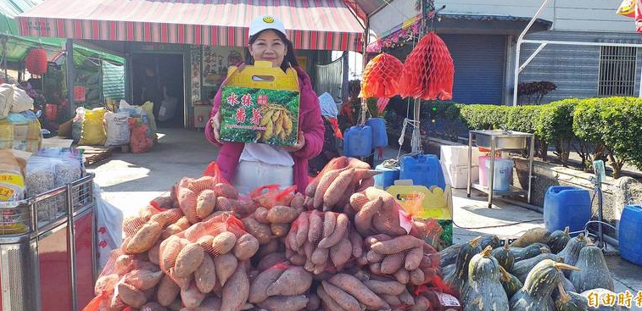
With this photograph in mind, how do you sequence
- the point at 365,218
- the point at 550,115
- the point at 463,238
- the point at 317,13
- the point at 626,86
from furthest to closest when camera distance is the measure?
the point at 626,86 > the point at 317,13 > the point at 550,115 > the point at 463,238 > the point at 365,218

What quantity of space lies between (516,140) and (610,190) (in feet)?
5.55

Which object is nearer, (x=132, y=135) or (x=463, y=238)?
(x=463, y=238)

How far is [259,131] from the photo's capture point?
2383 mm

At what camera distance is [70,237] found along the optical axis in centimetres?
264

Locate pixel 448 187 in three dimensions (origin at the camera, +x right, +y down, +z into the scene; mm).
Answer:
(922, 233, 3482)

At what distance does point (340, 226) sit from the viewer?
5.99 feet

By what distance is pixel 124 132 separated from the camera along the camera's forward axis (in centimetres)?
1077

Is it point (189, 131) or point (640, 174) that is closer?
point (640, 174)

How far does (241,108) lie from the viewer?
2.37 metres

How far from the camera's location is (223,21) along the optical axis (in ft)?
31.7

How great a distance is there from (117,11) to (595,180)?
29.4 ft

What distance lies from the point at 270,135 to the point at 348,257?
2.77 ft

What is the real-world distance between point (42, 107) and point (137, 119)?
14.3 ft

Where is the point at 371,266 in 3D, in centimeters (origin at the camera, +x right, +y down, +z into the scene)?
(19, 42, 181)

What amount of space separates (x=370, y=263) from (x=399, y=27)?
28.6 ft

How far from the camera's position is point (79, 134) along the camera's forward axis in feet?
35.7

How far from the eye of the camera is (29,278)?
7.50ft

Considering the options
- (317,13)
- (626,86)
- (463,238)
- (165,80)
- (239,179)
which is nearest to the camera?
(239,179)

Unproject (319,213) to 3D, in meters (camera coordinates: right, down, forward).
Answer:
(-0.01, 0.23, 1.92)

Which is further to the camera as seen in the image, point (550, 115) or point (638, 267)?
point (550, 115)

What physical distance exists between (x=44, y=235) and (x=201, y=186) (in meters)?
0.92

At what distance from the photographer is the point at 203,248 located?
1.69 meters
